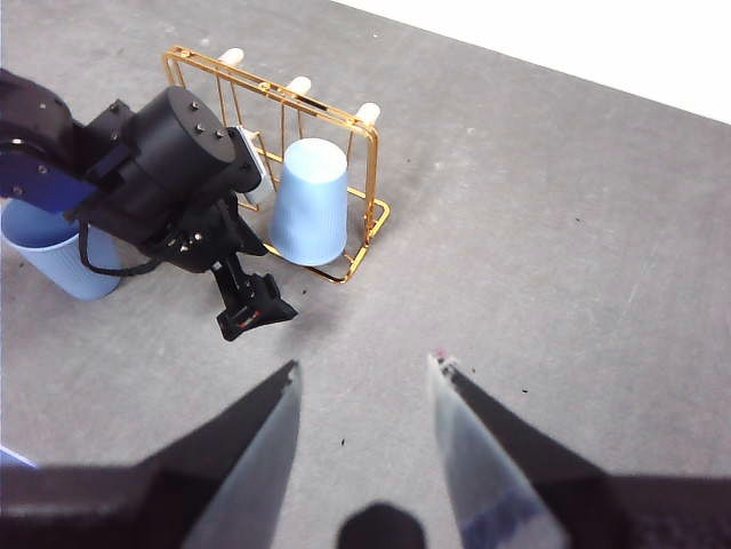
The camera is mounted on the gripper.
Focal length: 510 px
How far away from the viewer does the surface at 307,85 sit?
0.527 m.
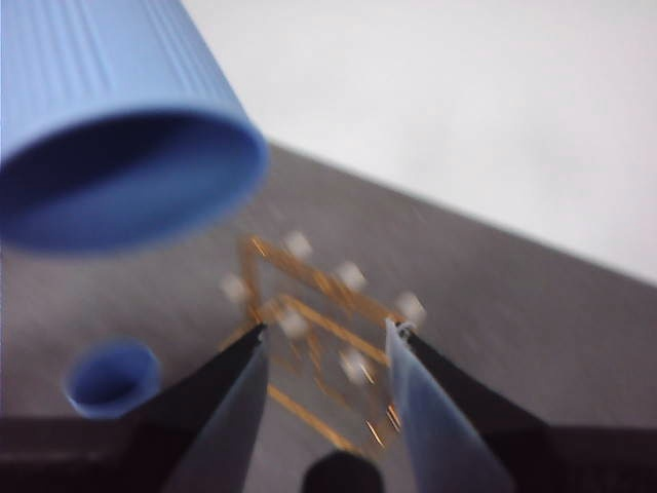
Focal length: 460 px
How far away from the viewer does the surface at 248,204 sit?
0.839 m.
